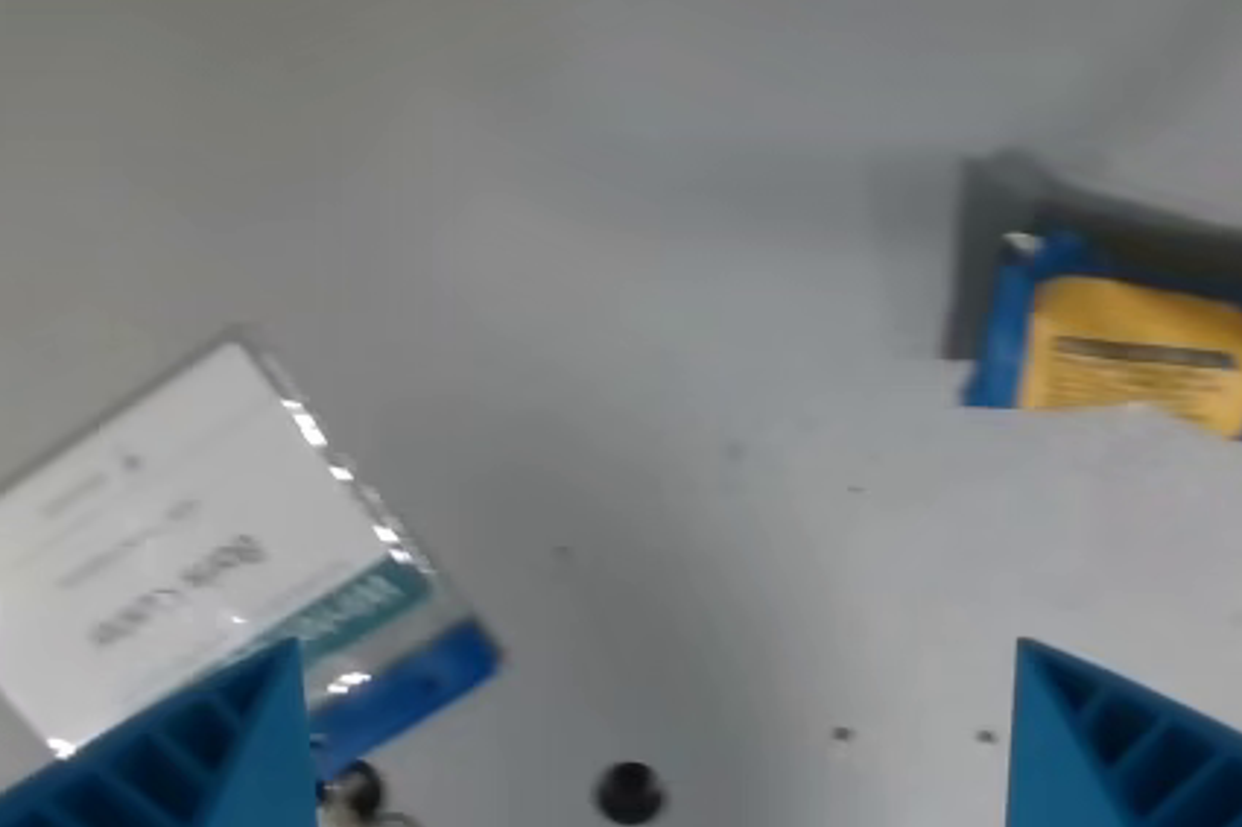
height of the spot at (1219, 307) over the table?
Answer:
0.025 meters
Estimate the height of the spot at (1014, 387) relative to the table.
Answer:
0.022 meters
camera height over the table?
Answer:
0.395 meters
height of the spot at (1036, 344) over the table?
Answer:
0.029 meters
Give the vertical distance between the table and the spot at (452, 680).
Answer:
0.000 meters
